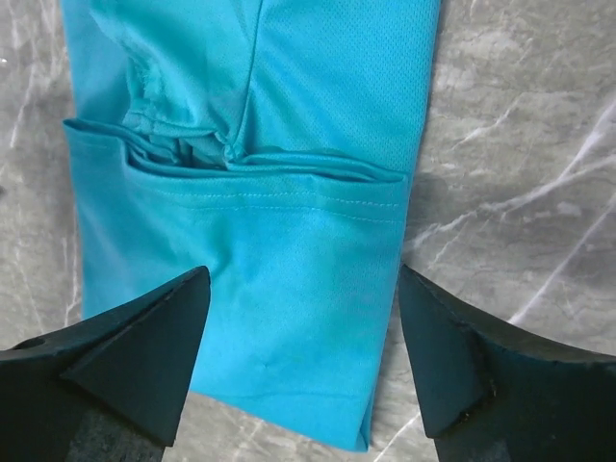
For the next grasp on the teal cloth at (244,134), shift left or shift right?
Left!
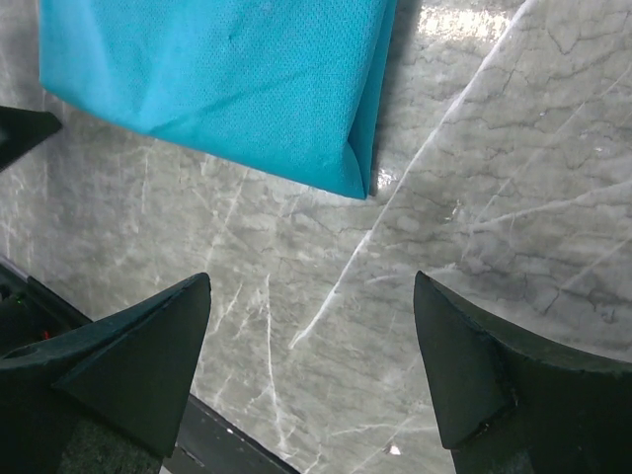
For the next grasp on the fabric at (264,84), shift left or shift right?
Left!
